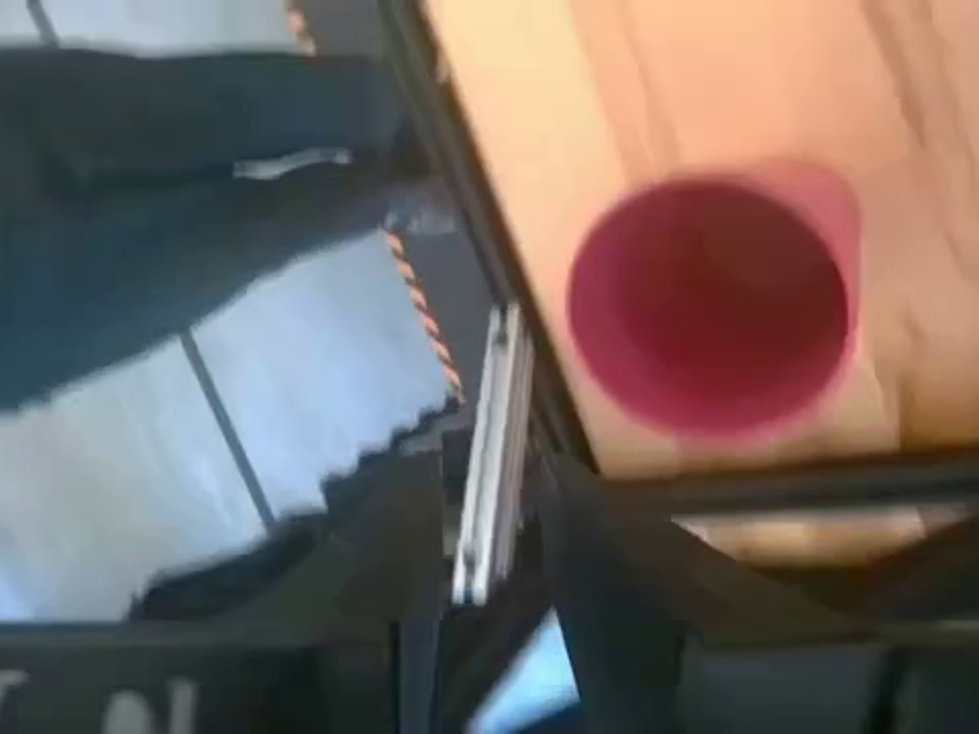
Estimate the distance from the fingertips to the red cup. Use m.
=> 0.124 m
